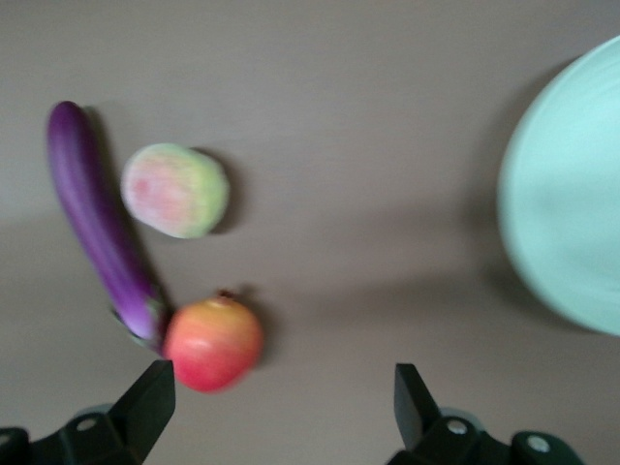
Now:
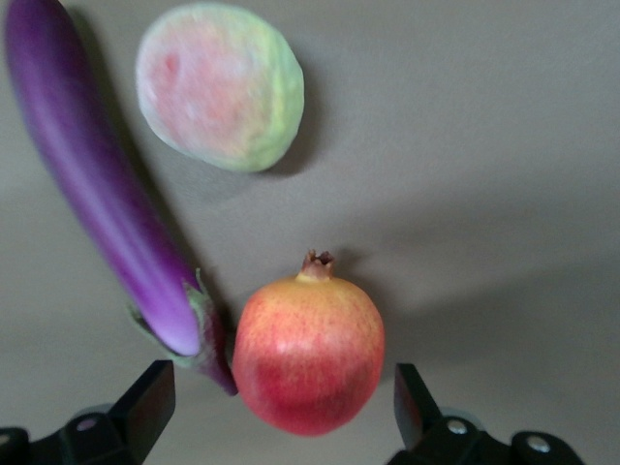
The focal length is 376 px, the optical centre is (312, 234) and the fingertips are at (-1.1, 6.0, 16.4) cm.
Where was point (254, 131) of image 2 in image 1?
[189, 225]
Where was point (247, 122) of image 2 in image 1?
[185, 221]
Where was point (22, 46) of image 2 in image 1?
[57, 142]
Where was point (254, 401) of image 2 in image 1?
[178, 373]
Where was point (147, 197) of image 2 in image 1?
[129, 237]
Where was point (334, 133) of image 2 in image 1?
[249, 212]
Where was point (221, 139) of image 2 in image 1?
[170, 228]
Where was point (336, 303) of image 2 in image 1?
[228, 323]
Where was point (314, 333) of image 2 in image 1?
[212, 339]
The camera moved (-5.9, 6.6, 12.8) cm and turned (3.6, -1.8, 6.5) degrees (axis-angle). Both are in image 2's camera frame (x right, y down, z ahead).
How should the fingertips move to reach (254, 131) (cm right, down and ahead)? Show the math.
Same point in image 1: (189, 225)
Lens distortion: small
With the camera's turn undone = (189, 225) rotated by (-3.6, 1.8, -6.5) degrees = (203, 262)
Disparity in y = 262 − 131 = 131 px
Pixels from centre = 262 − 234 = 28 px
Depth = (focal length × move down − pixels from centre × move ahead) ÷ disparity = (376 × 6.6 − 28 × 12.8) ÷ 131 = (2481.6 − 358.4) ÷ 131 = 2123.2 ÷ 131 = 16.2 cm
Right of the camera = (x − centre x) × depth ÷ focal length = (254 − 312) × 16.2 ÷ 376 = -2.5 cm
Down from the camera = (y − centre y) × depth ÷ focal length = (131 − 234) × 16.2 ÷ 376 = -4.4 cm
From the fingertips = (right, down, depth) − fingertips = (-2.5, -4.4, 16.2) − (-1.1, 6.0, 16.4) = (-1.4, -10.4, -0.2) cm
Between the fingers? no
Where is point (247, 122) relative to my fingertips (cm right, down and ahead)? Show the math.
Same point in image 1: (185, 221)
Lens distortion: small
With the camera's turn undone = (185, 221) rotated by (-3.6, 1.8, -6.5) degrees = (199, 258)
Disparity in y = 258 − 122 = 136 px
Pixels from centre = 258 − 234 = 24 px
Depth = (focal length × move down − pixels from centre × move ahead) ÷ disparity = (376 × 6.6 − 24 × 12.8) ÷ 136 = (2481.6 − 307.2) ÷ 136 = 2174.4 ÷ 136 = 16.0 cm
Right of the camera = (x − centre x) × depth ÷ focal length = (247 − 312) × 16.0 ÷ 376 = -2.8 cm
Down from the camera = (y − centre y) × depth ÷ focal length = (122 − 234) × 16.0 ÷ 376 = -4.8 cm
From the fingertips = (right, down, depth) − fingertips = (-2.8, -4.8, 16.0) − (-1.1, 6.0, 16.4) = (-1.7, -10.8, -0.4) cm
Between the fingers? no
